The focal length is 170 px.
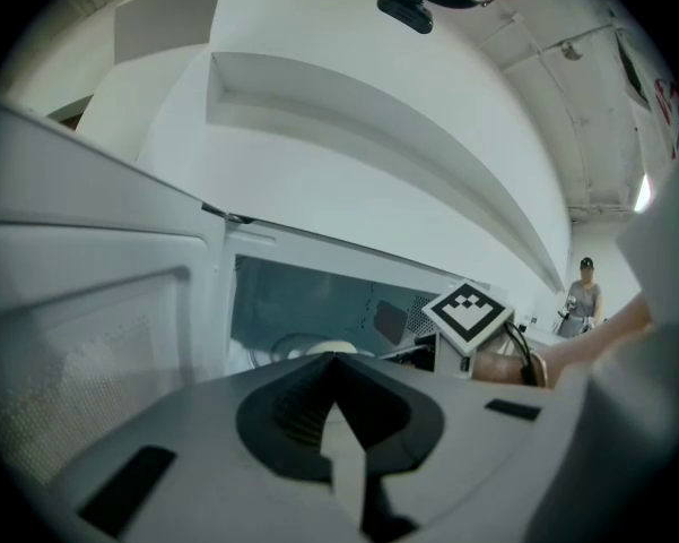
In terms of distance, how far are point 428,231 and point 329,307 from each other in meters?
0.478

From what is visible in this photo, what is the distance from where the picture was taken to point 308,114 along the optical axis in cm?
42.9

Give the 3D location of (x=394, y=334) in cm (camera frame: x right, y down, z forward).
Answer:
(11.4, 12.9, 33.1)

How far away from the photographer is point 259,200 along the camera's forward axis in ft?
1.399

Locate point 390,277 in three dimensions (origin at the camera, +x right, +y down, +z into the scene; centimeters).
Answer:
(5.7, 0.7, 18.7)

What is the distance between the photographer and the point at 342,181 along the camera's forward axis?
1.609 ft

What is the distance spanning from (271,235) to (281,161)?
0.421 metres

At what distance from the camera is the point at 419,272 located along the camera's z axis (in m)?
0.200

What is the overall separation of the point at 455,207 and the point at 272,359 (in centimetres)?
85.6

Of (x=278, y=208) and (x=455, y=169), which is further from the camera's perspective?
(x=455, y=169)

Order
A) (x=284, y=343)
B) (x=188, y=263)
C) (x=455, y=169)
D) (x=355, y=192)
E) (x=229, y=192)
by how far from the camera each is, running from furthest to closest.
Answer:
(x=455, y=169) > (x=355, y=192) > (x=229, y=192) > (x=284, y=343) > (x=188, y=263)

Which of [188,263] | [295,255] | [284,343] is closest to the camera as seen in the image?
[188,263]

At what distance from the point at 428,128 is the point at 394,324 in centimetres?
60.6

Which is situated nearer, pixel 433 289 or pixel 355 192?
pixel 433 289

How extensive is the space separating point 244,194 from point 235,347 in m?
0.392

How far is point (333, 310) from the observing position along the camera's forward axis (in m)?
0.450

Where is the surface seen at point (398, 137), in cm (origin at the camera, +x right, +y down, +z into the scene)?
(21.8, -49.2, 51.4)

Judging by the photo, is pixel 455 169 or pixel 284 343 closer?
pixel 284 343

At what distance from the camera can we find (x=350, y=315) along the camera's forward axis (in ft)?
1.524

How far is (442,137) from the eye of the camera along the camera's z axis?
0.438m

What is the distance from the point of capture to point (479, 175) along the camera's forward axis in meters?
0.548

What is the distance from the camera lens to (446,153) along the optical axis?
0.507 meters

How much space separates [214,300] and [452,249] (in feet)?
2.667
